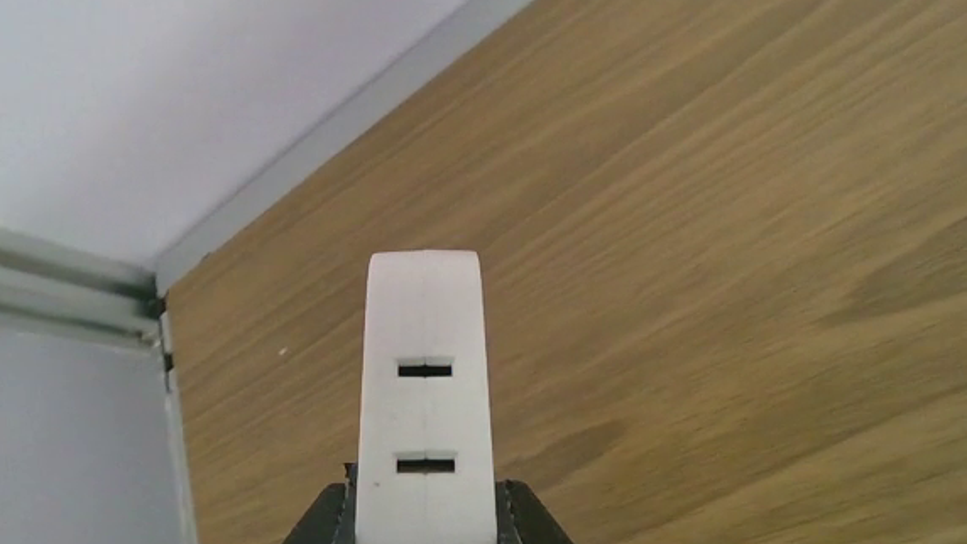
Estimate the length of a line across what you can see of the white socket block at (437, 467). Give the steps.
Physical size ≈ 1.6 cm
Edges: (359, 467), (492, 467)
Size in the image = 492 - 359 = 133 px
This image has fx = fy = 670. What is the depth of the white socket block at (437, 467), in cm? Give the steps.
Distance = focal length * physical size / size in the image = 670 * 1.6 / 133 = 8.1 cm
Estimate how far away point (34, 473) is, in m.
0.259
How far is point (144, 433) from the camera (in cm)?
30.4
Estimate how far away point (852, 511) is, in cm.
12.9
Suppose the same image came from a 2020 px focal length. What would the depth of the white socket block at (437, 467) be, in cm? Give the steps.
Distance = focal length * physical size / size in the image = 2020 * 1.6 / 133 = 24.3 cm
